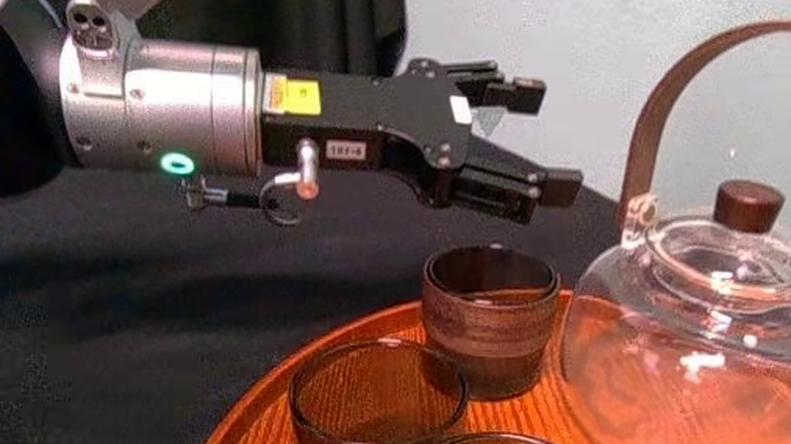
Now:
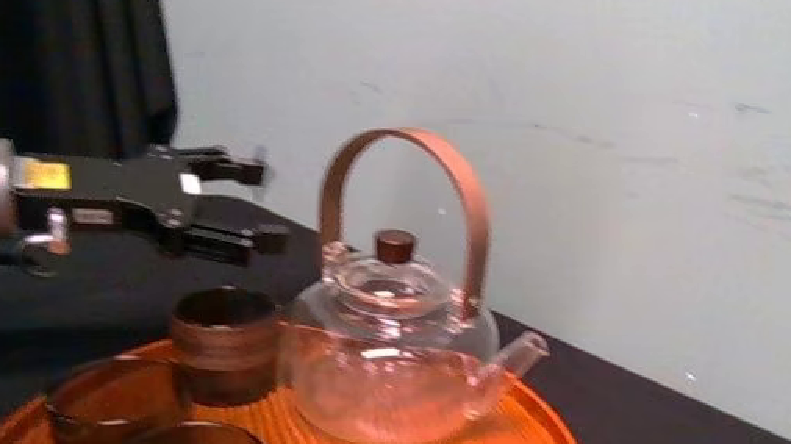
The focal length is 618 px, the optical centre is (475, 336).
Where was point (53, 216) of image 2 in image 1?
[305, 150]
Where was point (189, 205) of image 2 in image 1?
[460, 139]
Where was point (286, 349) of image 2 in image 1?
[568, 336]
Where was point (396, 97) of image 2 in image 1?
[683, 0]
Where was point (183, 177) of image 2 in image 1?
[453, 101]
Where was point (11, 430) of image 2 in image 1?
[250, 410]
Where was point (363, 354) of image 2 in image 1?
[682, 358]
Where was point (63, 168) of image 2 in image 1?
[314, 87]
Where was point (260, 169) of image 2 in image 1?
[539, 93]
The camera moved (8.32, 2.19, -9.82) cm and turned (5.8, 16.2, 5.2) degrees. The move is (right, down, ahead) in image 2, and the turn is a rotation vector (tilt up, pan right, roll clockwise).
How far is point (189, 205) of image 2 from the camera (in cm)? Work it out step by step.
Same point in image 1: (460, 139)
Lens distortion: small
With the camera's turn undone = (460, 139) rotated by (-5.8, -16.2, -5.2) degrees = (266, 208)
Disparity in x = 266 − 189 = 77 px
Pixels from centre = 266 − 475 = -209 px
Depth = (focal length × move right − pixels from centre × move ahead) ÷ disparity = (618 × 8.32 − (-209) × (-9.82)) ÷ 77 = (5141.76 − 2052.38) ÷ 77 = 3089.38 ÷ 77 = 40.1 cm
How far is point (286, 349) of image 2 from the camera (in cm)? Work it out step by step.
Same point in image 1: (568, 336)
Lens distortion: small
With the camera's turn undone = (568, 336) rotated by (-5.8, -16.2, -5.2) degrees = (395, 399)
Disparity in x = 395 − 286 = 109 px
Pixels from centre = 395 − 475 = -80 px
Depth = (focal length × move right − pixels from centre × move ahead) ÷ disparity = (618 × 8.32 − (-80) × (-9.82)) ÷ 109 = (5141.76 − 785.6) ÷ 109 = 4356.16 ÷ 109 = 40.0 cm
